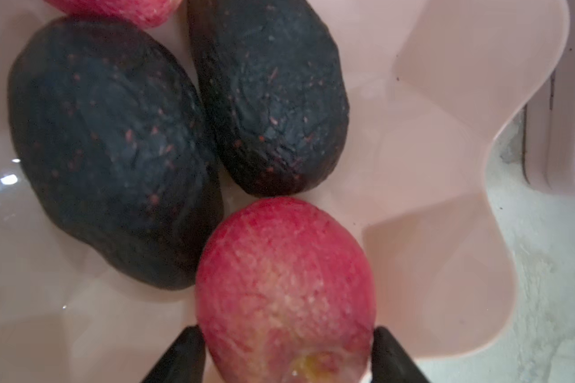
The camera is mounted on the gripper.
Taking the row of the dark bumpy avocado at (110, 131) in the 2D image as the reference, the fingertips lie below it.
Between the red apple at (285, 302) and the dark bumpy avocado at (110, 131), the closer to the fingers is the red apple.
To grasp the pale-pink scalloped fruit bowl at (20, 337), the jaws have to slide left.
